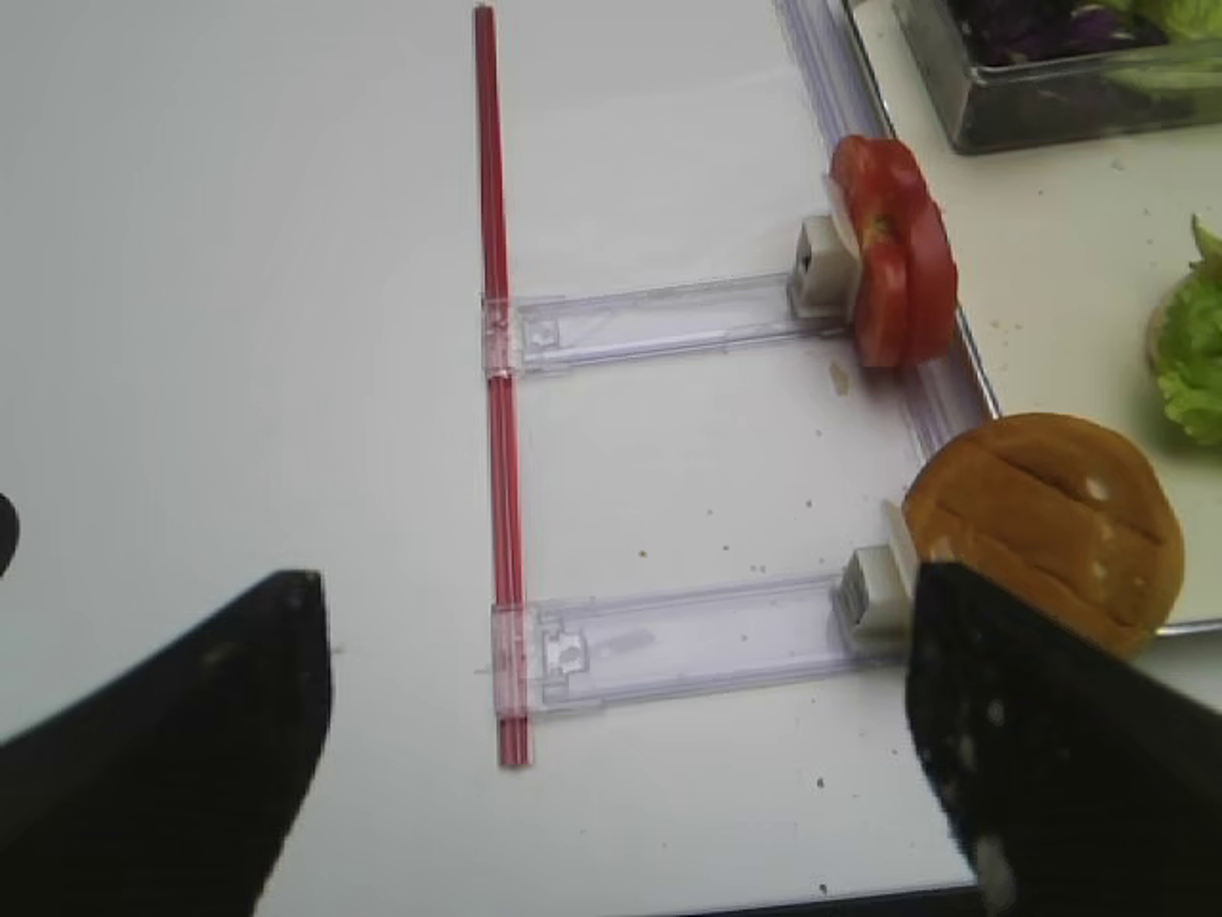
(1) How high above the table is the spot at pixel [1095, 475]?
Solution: 63 mm.
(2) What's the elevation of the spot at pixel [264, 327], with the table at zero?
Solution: 0 mm.
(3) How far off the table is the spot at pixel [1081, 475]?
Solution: 62 mm.
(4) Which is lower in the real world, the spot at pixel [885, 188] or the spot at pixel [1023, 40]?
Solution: The spot at pixel [1023, 40].
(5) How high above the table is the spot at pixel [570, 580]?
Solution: 0 mm.
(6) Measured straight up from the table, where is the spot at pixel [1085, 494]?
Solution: 61 mm.
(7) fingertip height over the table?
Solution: 207 mm.
